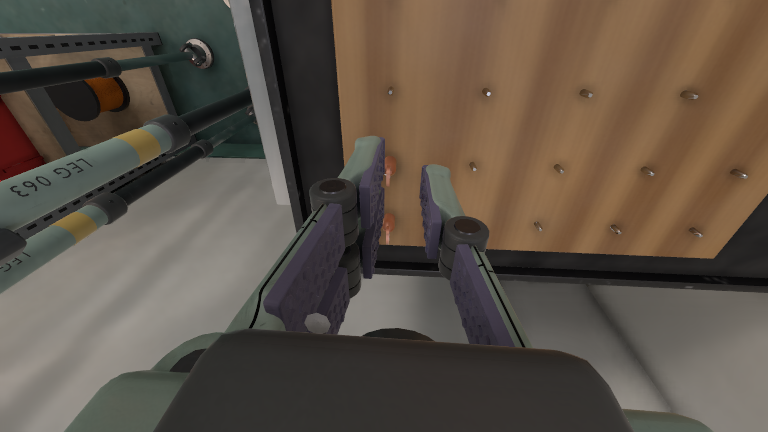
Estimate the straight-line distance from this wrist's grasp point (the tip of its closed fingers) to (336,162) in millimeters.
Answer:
111

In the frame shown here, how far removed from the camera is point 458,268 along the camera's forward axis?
8.9cm

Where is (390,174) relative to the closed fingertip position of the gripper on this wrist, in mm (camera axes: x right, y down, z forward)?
(-4, -21, 70)

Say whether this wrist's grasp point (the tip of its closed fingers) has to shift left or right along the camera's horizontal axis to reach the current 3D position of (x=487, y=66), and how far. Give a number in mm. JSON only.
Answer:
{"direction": "right", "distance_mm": 55}

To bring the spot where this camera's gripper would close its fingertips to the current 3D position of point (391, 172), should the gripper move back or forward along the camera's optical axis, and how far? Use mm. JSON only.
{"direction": "forward", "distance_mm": 69}

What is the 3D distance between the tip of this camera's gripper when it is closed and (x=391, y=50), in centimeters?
10.2

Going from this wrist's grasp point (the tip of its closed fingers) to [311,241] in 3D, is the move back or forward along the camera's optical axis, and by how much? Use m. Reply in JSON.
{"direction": "back", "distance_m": 0.061}

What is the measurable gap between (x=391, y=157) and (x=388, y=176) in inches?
1.09

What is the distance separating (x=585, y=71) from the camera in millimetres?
176

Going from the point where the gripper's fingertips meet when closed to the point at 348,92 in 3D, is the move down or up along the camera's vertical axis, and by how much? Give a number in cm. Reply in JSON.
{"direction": "up", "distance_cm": 7.3}

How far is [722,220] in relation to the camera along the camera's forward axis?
0.225m

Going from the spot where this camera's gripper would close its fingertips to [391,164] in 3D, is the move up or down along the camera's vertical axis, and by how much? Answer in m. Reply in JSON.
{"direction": "up", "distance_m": 0.028}

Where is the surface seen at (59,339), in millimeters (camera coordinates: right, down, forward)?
(-541, 206, 486)

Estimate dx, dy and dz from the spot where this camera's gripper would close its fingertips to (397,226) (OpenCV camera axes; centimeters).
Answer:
(0.3, 1.7, 11.6)

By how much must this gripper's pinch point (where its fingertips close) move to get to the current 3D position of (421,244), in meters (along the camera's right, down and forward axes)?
(0.025, 0.033, 0.125)

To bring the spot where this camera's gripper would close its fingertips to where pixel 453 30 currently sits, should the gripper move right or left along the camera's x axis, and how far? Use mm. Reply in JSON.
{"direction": "right", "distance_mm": 32}

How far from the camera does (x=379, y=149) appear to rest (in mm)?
122

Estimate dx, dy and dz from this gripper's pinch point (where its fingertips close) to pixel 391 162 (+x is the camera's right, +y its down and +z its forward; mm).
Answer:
(-3, -29, 72)
